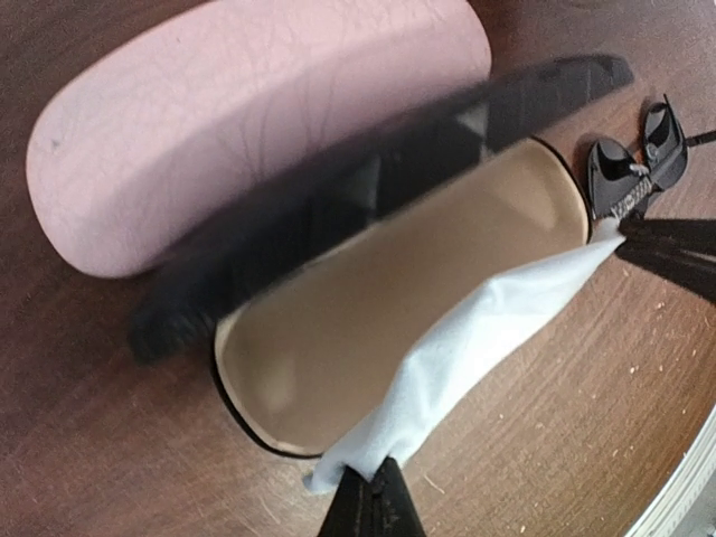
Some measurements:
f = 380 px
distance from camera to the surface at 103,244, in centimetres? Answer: 7.8 centimetres.
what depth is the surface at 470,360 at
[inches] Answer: 3.5 inches.
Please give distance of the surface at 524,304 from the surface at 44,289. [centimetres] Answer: 15.7 centimetres.
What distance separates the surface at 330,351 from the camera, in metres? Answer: 0.137 metres.
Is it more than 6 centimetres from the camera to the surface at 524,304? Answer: Yes.
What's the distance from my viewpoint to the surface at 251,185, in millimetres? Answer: 88 millimetres.
